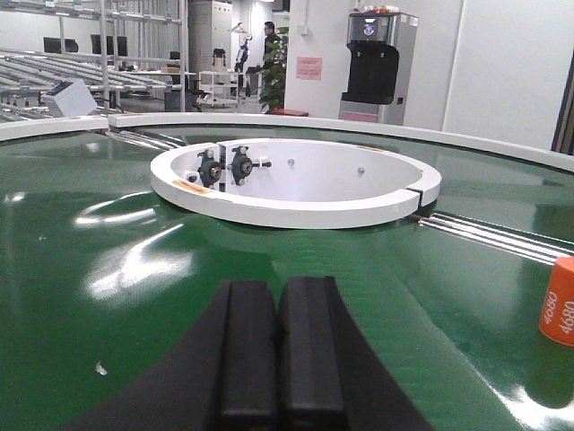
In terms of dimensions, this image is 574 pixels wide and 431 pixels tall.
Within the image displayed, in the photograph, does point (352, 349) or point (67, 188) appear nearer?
point (352, 349)

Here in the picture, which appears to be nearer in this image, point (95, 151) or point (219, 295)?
point (219, 295)

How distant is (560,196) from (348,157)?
0.48 metres

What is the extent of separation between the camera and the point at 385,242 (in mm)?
645

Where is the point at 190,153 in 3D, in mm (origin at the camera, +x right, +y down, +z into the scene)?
(-199, -96, 1004)

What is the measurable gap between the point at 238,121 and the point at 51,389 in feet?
4.55

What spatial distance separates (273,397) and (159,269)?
0.47 meters

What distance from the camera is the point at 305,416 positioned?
74 mm

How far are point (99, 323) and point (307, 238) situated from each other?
313 mm

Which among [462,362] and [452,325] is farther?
[452,325]

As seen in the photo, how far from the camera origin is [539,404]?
13.68 inches

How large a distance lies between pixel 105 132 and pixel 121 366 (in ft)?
3.73

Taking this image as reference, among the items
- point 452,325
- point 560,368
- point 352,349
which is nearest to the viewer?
point 352,349

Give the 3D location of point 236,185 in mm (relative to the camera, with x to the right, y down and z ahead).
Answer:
(-109, -26, 1145)

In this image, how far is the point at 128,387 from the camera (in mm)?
81

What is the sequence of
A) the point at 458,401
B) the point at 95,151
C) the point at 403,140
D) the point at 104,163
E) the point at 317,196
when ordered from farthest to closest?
the point at 403,140, the point at 317,196, the point at 95,151, the point at 104,163, the point at 458,401

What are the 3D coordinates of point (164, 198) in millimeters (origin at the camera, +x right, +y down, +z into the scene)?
(-198, 6, 770)

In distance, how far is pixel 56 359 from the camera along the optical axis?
36.0 cm

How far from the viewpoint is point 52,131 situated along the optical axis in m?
1.25

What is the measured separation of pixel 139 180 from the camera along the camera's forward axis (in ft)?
2.88

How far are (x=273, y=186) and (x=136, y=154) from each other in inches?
14.27

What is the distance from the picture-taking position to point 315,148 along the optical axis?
1198 millimetres

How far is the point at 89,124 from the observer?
1.34 m
